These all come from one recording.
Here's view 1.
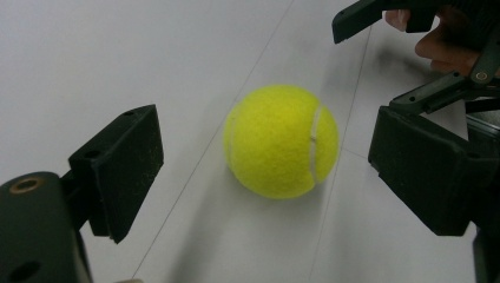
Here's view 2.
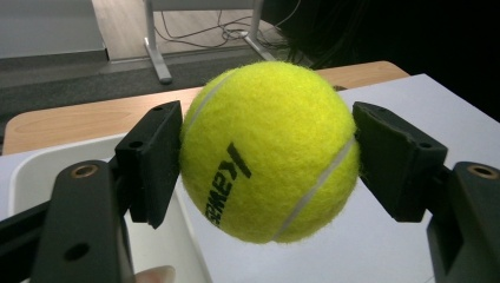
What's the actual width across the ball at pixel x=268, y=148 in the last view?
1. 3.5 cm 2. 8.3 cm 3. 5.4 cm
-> 3
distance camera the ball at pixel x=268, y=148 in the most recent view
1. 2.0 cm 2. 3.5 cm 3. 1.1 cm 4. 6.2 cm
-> 4
